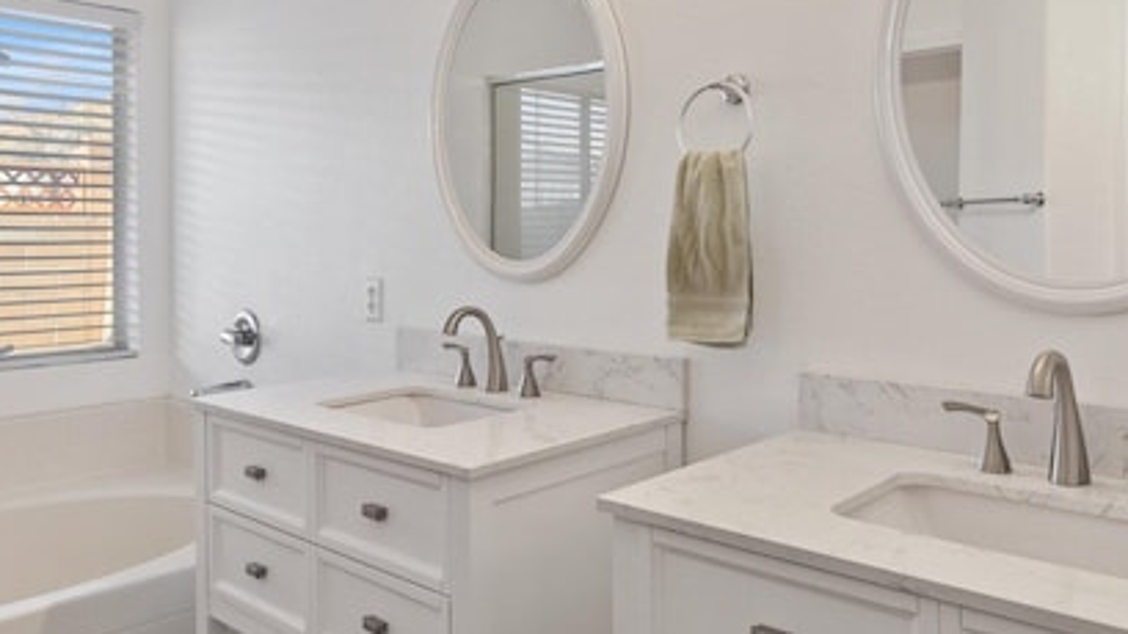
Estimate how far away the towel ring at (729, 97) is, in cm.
178.6
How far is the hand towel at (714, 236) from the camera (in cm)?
174.5
